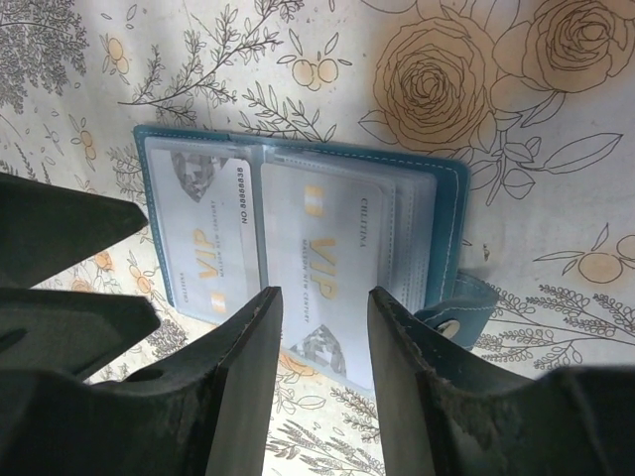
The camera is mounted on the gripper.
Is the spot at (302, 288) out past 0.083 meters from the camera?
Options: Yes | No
Yes
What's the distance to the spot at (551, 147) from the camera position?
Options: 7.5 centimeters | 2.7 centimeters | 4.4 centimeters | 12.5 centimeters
12.5 centimeters
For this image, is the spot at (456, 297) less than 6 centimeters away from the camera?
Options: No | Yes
No
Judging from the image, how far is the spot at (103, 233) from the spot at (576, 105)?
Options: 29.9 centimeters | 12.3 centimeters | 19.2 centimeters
19.2 centimeters
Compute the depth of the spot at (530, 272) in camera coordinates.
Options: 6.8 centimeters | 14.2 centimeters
14.2 centimeters
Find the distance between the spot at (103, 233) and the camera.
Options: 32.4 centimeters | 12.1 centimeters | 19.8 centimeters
19.8 centimeters
